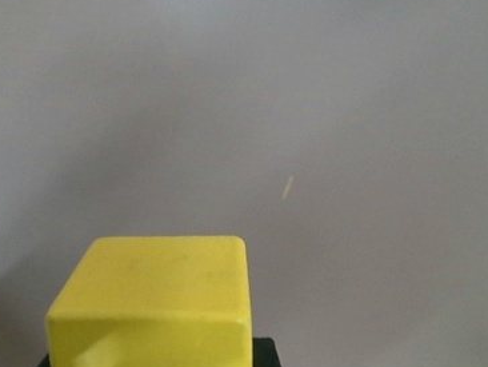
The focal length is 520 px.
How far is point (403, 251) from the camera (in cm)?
47.5
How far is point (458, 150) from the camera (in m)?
0.447
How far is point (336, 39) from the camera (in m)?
0.413
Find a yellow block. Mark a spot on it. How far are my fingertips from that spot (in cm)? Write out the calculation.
Where the fingertips would meet: at (162, 362), depth ≈ 16.4 cm
Yellow block: at (150, 322), depth ≈ 12.1 cm
Ahead = object depth - fingertip depth = 12.1 - 16.4 = -4.3 cm
Right of the fingertips ≈ 0.0 cm
Down from the fingertips ≈ -2.5 cm
Distance = √(ahead² + right² + down²) = √((-4.3)² + 0.0² + (-2.5)²) = 5.0 cm
